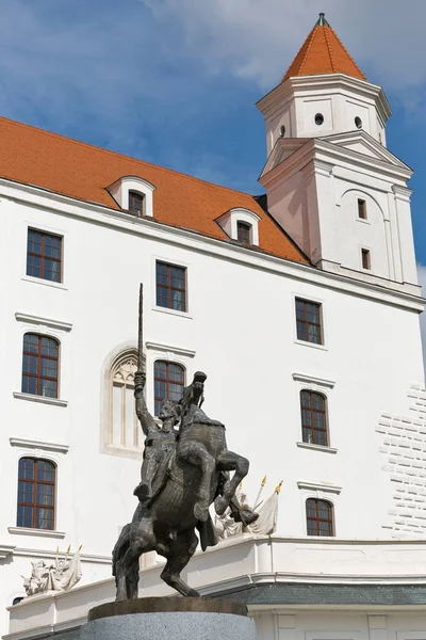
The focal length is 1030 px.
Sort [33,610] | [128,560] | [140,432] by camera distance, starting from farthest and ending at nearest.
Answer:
[140,432] → [33,610] → [128,560]

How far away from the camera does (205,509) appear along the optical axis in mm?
9539

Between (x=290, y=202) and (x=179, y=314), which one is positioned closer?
(x=179, y=314)

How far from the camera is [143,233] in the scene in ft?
98.9

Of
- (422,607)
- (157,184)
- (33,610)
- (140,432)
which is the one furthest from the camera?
(157,184)

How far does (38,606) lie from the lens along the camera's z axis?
76.8 feet

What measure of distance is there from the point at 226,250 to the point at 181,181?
5.08 m

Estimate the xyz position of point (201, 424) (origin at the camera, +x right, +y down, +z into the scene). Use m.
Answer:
(-0.11, 1.01, 10.05)

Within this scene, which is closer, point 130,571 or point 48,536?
point 130,571

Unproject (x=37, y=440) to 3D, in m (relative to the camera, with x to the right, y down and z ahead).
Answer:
(-4.43, 3.03, 26.12)

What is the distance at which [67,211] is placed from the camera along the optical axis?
28828mm

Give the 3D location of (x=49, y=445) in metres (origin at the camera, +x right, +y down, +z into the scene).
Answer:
(-4.14, 3.17, 26.19)

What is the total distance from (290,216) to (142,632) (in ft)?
92.4

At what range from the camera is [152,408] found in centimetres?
2811

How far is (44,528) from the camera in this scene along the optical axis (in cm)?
2553

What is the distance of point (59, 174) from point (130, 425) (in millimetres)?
8081

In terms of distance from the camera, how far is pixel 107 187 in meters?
31.6

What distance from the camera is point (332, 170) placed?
116ft

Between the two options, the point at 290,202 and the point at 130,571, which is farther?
the point at 290,202

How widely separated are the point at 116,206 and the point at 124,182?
867 millimetres

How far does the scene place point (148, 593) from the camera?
71.2ft

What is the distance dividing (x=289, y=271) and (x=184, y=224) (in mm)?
3627

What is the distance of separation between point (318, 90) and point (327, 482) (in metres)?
14.8
